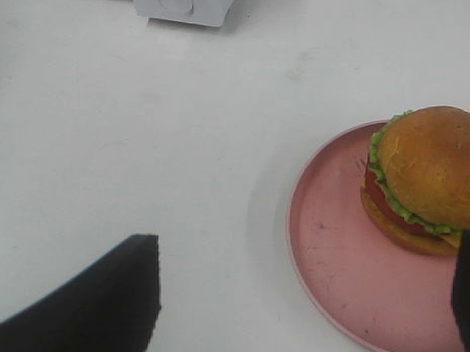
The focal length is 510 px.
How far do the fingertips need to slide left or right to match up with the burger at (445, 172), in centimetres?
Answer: Estimate: 10.0 cm to the right.
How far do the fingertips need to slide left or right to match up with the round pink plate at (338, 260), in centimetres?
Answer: Estimate: 3.0 cm to the right.
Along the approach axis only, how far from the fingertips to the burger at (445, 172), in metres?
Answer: Around 0.218 m forward.
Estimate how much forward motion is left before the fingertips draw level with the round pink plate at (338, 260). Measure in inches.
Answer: 9.8 in in the pointing direction.
